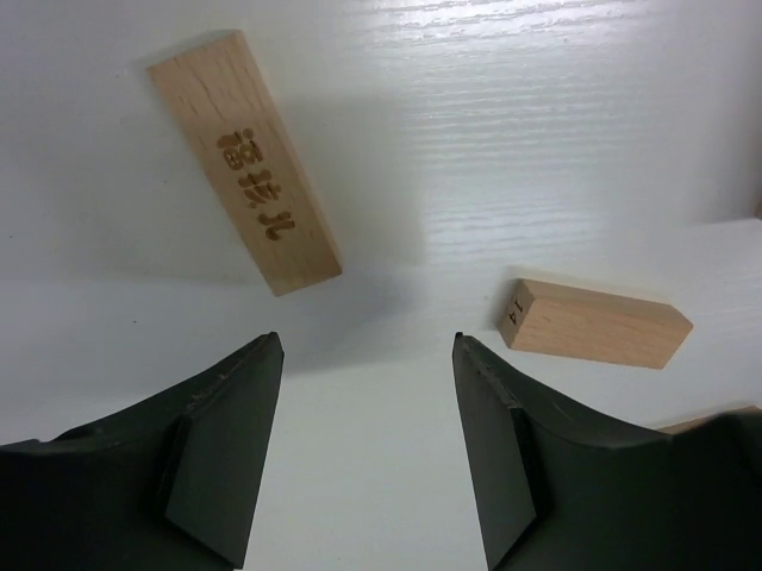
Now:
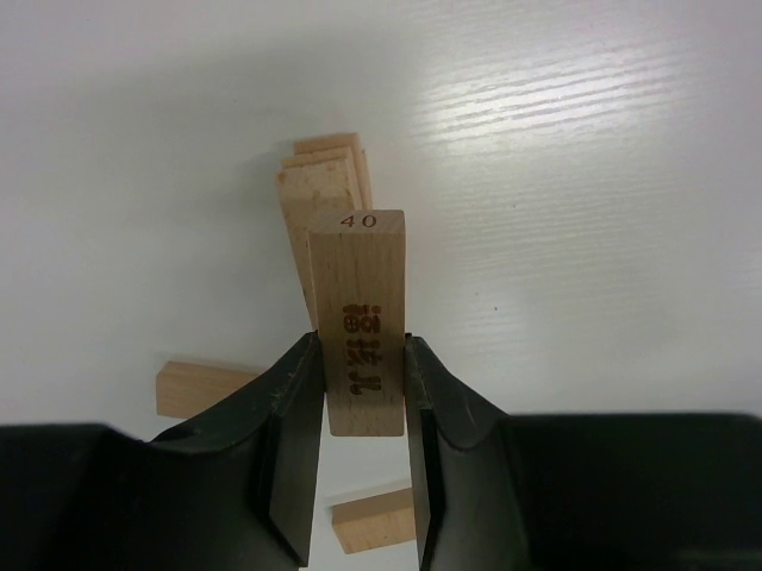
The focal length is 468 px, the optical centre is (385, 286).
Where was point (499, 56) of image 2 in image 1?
out of view
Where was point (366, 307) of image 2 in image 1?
moved
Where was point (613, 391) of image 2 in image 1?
out of view
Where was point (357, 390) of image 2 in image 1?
moved
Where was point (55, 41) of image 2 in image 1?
out of view
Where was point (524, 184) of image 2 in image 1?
out of view
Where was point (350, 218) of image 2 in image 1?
moved
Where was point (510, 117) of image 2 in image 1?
out of view
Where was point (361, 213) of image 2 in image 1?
moved
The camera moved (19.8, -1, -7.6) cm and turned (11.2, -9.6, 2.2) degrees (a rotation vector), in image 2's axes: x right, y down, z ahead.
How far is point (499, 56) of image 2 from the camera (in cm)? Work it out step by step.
In image 1: out of view, so can't triangulate
Depth by eye ~ 19.0 cm
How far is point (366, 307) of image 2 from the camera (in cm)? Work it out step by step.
In image 1: it moved, so can't triangulate
Depth by eye ~ 12.8 cm
